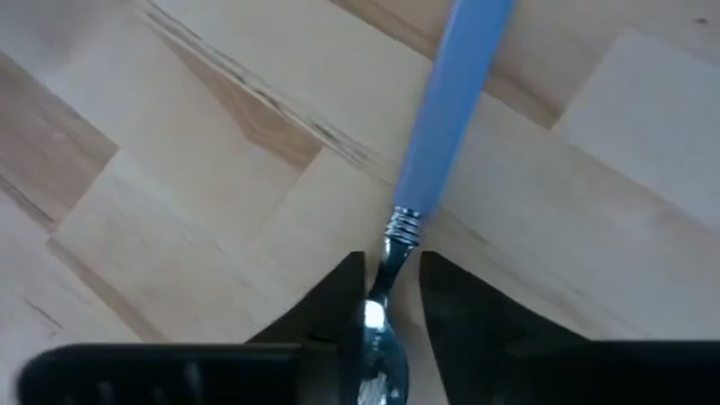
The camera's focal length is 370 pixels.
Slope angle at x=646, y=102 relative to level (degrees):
0°
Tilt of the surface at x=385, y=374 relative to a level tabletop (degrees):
21°
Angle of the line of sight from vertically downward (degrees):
12°
